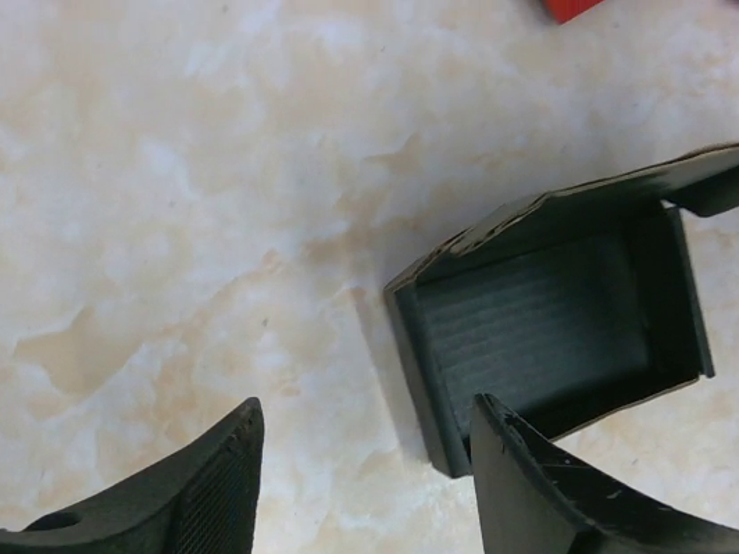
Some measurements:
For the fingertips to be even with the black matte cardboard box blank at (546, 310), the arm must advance 10.2 cm.
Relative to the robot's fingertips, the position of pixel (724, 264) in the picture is higher.
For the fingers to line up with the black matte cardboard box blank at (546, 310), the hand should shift 7.9 cm to the right.
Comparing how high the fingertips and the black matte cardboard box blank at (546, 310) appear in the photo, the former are lower.
